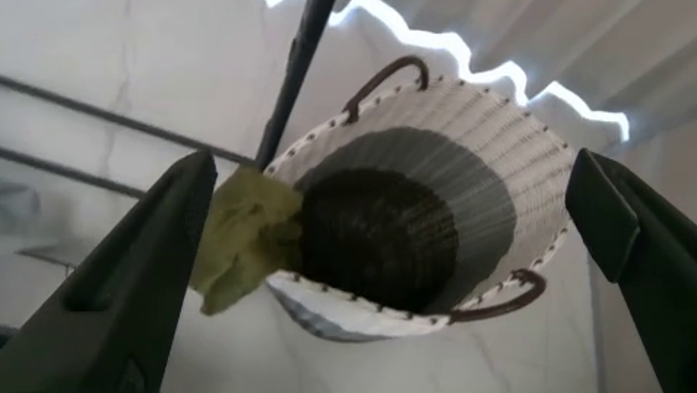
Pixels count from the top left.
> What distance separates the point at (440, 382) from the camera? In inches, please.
38.9 in
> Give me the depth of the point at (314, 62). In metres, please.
1.178 m
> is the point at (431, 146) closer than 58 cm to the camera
no
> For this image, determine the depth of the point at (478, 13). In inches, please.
47.5 in
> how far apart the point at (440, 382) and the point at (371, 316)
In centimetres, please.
52.0 cm
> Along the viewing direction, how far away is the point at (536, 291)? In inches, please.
21.4 in
